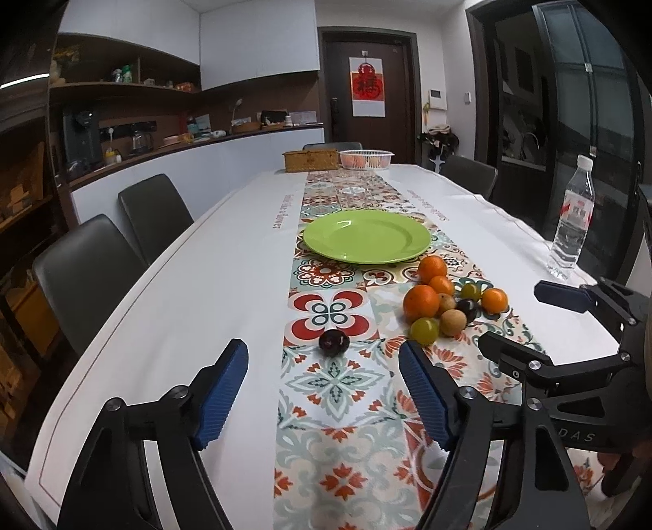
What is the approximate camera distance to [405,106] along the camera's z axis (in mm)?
2048

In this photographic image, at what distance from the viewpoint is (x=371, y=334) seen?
25.5 centimetres

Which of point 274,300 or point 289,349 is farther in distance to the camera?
point 274,300

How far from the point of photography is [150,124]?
1.297 m

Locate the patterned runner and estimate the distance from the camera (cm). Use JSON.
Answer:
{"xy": [334, 387], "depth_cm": 20.4}

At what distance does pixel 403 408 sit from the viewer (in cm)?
17.9

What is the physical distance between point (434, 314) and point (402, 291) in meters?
0.071

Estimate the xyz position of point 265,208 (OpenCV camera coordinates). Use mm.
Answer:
(-158, -187, 654)

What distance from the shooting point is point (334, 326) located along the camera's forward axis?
26.8 centimetres

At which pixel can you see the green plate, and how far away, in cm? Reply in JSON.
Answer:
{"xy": [366, 238], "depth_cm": 43.5}

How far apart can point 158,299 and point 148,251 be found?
2.297ft

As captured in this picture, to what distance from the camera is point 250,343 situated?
0.833 ft

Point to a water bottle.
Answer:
(570, 220)

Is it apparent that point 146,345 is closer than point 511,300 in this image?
Yes

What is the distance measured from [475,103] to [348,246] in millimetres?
2069

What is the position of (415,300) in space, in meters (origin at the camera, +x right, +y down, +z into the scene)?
(0.096, 0.024, 0.248)

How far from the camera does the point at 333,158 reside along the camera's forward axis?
3.538 ft

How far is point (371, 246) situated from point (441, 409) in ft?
1.172

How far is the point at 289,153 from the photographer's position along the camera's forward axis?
43.01 inches

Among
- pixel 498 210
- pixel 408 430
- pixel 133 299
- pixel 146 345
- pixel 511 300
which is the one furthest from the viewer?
pixel 498 210
